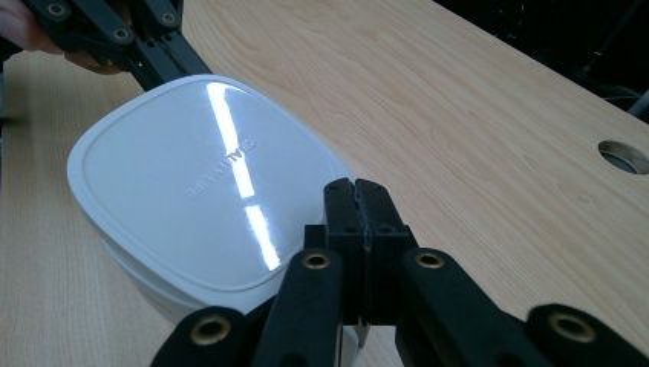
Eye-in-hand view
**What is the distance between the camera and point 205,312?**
6.0 centimeters

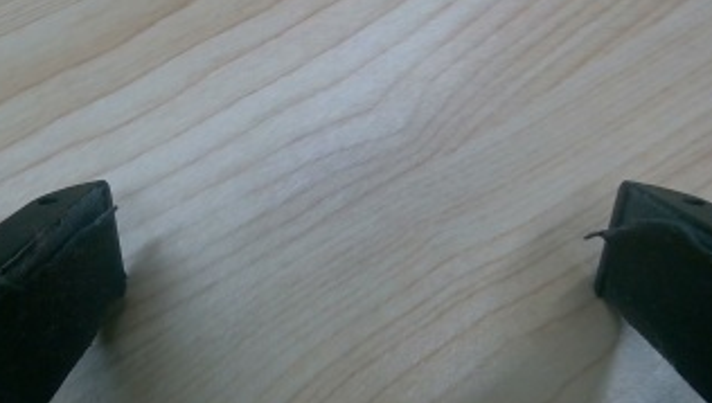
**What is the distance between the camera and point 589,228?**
10.4 centimeters

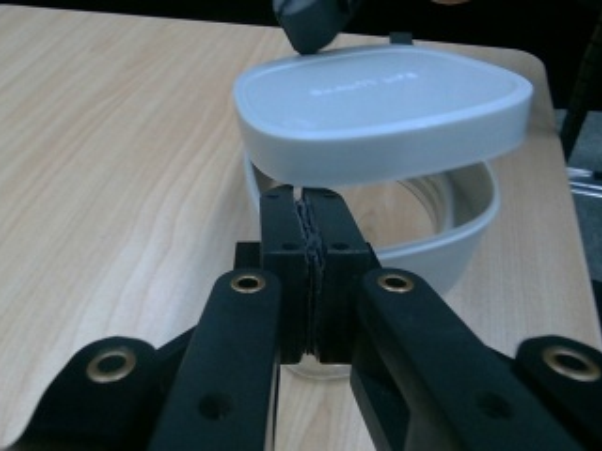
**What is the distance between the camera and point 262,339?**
6.4 centimeters

